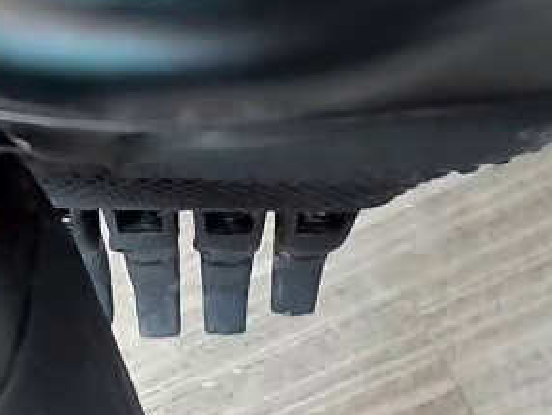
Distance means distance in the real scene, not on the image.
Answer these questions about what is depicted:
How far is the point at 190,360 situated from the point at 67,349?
577 millimetres

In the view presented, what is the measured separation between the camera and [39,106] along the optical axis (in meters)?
0.05

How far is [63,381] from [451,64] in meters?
0.05

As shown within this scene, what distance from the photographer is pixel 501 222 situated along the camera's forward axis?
0.61 metres

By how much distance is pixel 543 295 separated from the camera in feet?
1.97

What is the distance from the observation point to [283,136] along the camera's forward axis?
63 millimetres

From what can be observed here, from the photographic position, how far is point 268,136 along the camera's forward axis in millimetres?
63

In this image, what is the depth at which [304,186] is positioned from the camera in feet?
0.25

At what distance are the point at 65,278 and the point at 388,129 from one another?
0.04m

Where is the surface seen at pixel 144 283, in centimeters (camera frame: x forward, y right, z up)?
(13.4, -3.2, -1.8)

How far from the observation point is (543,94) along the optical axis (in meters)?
0.07

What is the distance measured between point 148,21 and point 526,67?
0.127ft

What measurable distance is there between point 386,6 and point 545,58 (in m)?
0.02

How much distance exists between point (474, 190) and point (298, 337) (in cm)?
23.1

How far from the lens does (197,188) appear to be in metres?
0.08

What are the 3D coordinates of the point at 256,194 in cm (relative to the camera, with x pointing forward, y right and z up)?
(7.7, -0.3, 0.2)

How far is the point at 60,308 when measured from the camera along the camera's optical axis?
5.6cm

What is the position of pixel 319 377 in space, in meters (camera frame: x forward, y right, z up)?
(0.594, 0.045, -0.178)
